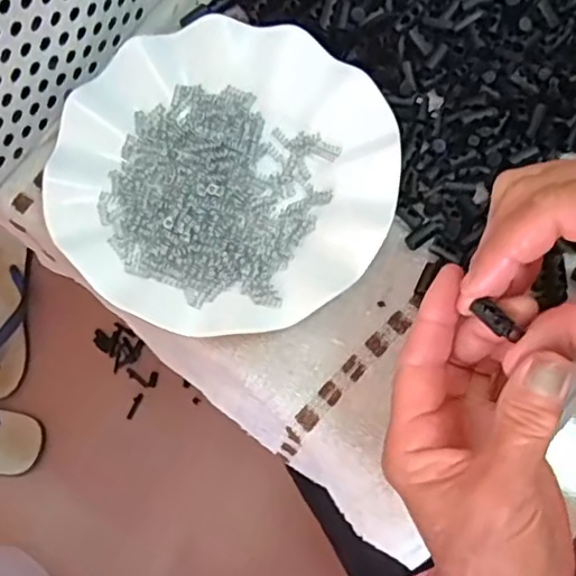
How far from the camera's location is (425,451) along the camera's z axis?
0.27m

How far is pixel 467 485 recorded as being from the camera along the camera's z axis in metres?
0.26

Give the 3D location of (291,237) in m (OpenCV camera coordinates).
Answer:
(0.002, -0.028, 0.359)

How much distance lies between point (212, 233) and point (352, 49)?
0.14m

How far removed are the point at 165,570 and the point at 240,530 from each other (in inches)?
4.06

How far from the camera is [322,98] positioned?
1.250ft

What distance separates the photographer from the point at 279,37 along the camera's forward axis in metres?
0.39

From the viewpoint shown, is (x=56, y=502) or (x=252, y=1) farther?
(x=56, y=502)

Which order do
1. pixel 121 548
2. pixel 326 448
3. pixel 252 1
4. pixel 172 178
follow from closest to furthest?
1. pixel 326 448
2. pixel 172 178
3. pixel 252 1
4. pixel 121 548

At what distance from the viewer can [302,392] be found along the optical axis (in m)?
0.34

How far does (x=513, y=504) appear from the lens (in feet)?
0.80

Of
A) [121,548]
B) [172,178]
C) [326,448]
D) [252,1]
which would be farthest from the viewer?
[121,548]

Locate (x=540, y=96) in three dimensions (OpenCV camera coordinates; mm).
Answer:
(142, -107, 374)

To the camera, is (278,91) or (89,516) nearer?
(278,91)

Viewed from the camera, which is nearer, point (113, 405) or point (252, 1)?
point (252, 1)

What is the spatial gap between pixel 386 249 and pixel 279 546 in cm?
55.8

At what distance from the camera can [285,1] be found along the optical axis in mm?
393

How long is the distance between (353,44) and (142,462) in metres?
0.61

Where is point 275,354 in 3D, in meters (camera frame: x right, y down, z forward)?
(-0.007, 0.036, 0.343)

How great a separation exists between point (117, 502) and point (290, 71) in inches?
24.18

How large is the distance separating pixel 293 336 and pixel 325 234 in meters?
0.06

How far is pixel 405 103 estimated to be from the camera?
389 millimetres

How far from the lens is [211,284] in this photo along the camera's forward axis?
13.53 inches
